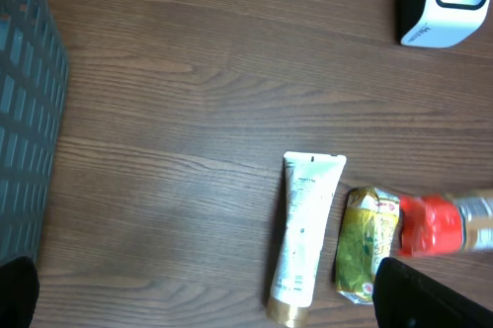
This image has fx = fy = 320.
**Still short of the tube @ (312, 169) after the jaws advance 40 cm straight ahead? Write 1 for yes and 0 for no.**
0

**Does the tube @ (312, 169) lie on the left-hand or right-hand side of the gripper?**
right

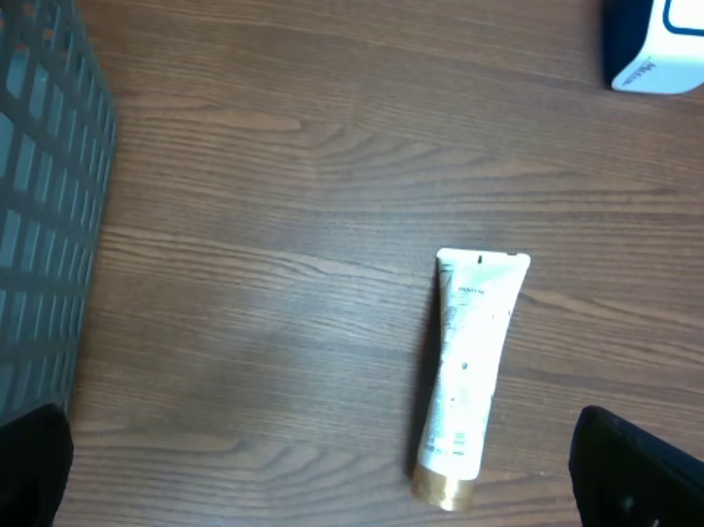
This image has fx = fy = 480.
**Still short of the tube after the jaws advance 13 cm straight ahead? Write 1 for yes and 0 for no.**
1

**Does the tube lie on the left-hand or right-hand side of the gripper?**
right

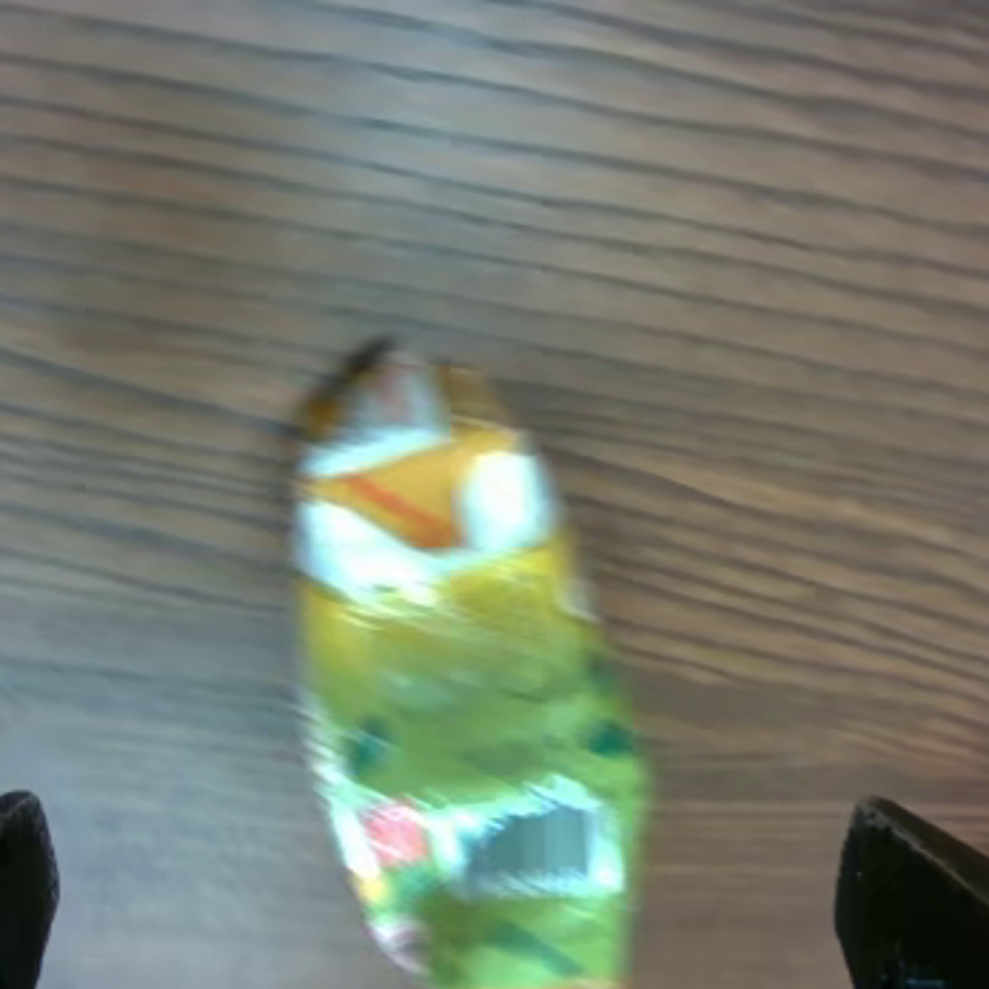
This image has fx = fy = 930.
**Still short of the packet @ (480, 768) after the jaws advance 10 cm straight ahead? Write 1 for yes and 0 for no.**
0

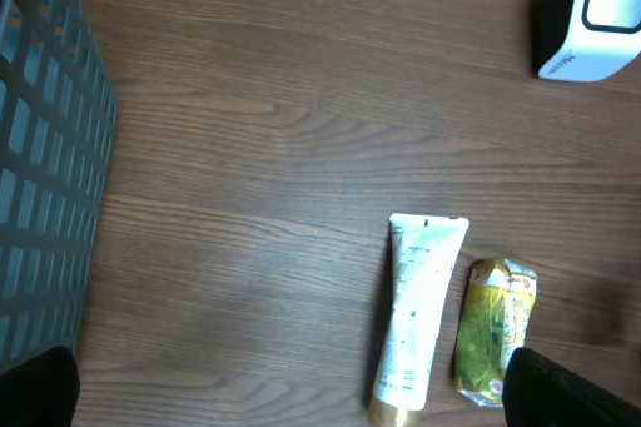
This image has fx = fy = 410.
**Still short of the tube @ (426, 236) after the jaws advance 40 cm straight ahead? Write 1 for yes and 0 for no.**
0

